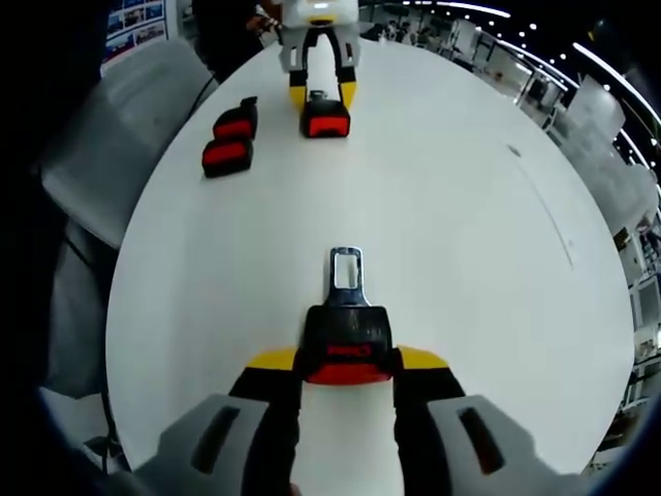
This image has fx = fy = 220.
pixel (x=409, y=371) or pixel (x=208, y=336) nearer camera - Pixel (x=409, y=371)
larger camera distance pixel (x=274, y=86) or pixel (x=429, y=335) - Pixel (x=274, y=86)
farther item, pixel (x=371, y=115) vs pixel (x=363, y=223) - Pixel (x=371, y=115)
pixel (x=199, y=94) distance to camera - 256 mm
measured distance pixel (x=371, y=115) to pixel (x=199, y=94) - 311 mm
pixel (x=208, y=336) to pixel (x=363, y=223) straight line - 147 mm
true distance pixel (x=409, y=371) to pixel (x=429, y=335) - 70 mm
